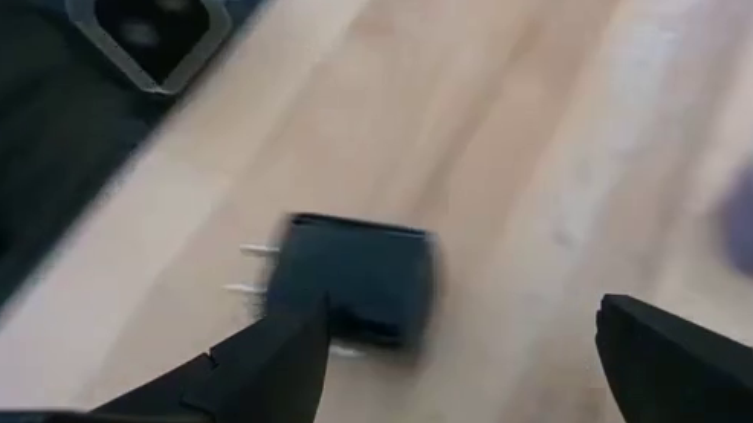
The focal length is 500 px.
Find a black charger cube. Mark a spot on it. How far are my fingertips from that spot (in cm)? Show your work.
Where the fingertips would meet: at (460, 312), depth ≈ 10.9 cm
Black charger cube: at (355, 263), depth ≈ 11.6 cm
Forward = object depth − fingertip depth = 11.6 − 10.9 = 0.7 cm
Right of the fingertips ≈ -2.4 cm
Down from the fingertips ≈ -1.0 cm
Distance = √(forward² + right² + down²) = √(0.7² + (-2.4)² + (-1.0)²) = 2.7 cm
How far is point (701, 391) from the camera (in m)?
0.072
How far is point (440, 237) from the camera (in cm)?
14.8
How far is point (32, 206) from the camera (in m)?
0.185
